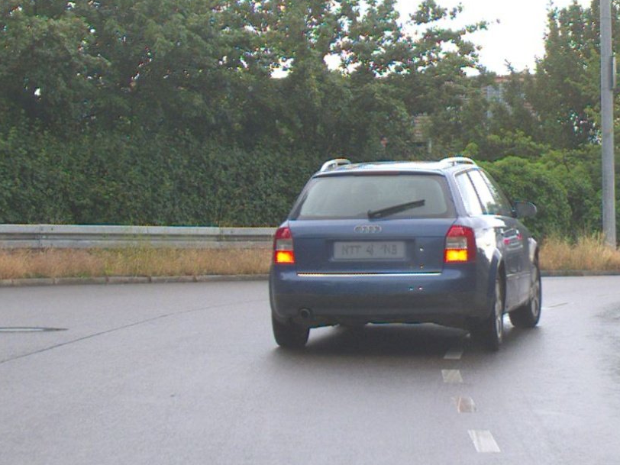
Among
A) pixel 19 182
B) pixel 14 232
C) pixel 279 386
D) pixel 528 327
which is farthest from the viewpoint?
pixel 19 182

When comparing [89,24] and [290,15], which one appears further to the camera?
[290,15]

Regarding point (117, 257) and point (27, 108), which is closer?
point (117, 257)

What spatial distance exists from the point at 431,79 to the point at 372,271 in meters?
25.0

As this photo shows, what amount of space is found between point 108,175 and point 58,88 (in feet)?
5.20

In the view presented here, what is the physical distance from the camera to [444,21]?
1733 inches

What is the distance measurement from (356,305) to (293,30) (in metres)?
21.3

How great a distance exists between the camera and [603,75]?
173 ft

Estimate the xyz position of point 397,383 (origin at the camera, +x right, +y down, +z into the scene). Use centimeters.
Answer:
(56, 96, 1677)

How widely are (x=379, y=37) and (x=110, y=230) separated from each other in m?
9.49

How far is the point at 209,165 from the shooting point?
4005 cm

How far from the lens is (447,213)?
61.7 ft

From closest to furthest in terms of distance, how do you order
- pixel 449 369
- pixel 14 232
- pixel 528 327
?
pixel 449 369, pixel 528 327, pixel 14 232

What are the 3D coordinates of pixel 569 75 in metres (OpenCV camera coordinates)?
(5.34, -3.20, 53.63)

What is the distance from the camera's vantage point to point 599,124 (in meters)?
53.5

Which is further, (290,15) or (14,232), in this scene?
(290,15)

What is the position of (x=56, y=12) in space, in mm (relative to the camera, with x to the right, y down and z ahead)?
(-3645, -3149, 37683)

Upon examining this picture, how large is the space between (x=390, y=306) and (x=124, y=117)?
71.1ft

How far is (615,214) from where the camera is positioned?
47.0 m

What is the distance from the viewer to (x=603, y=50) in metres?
52.9

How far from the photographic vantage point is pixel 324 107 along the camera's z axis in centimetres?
4253

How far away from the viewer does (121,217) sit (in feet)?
127

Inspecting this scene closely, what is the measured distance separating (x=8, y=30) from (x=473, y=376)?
23.6 m
